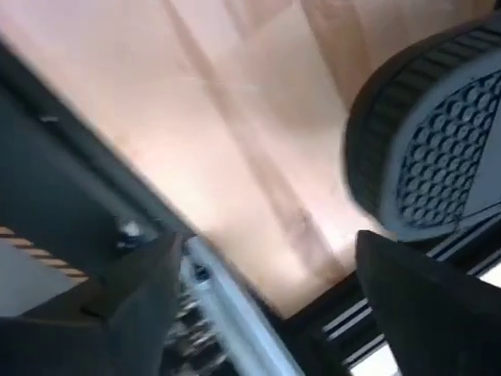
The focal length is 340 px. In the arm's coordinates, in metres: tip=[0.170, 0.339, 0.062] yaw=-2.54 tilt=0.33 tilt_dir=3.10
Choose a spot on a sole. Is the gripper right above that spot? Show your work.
Sole: at (463, 134)
Going straight down, the gripper lands at: (233, 159)
Offset right in the image ≈ 0.062 m
Offset up in the image ≈ 0.030 m
Image right, in the arm's axes = (cos(yaw), sin(yaw)) = (cos(-2.54), sin(-2.54)) = (-0.824, -0.566)
Image up, in the arm's axes = (-sin(yaw), cos(yaw)) = (0.566, -0.824)
Move = offset right · image right + offset up · image up = 0.062 · (-0.824, -0.566) + 0.030 · (0.566, -0.824) = (-0.034, -0.060) m
Target = tip + move = (0.170, 0.339) + (-0.034, -0.060) = (0.136, 0.279) m
Length of the move = √((-0.034)² + (-0.060)²) = 0.069 m
Lined up (within 0.02 m)? 0.069 ≥ 0.02, so no
